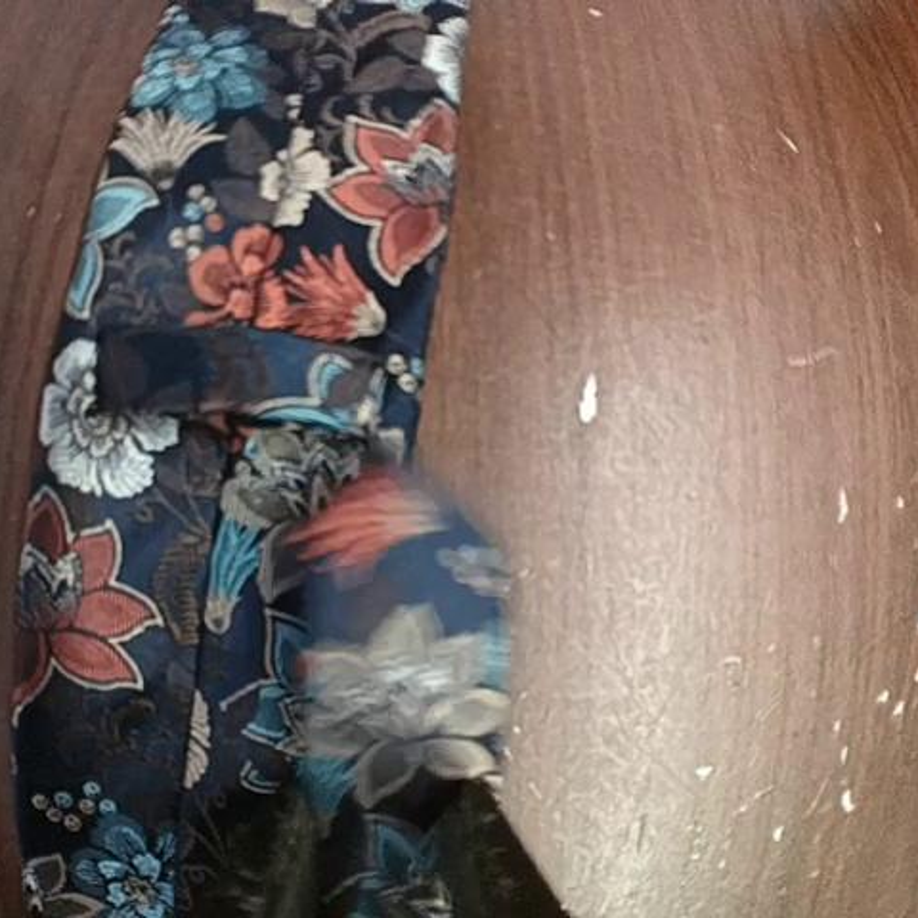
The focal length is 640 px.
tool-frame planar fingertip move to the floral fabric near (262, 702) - 19 mm left / 14 mm up.
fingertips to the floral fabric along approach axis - 11 mm.
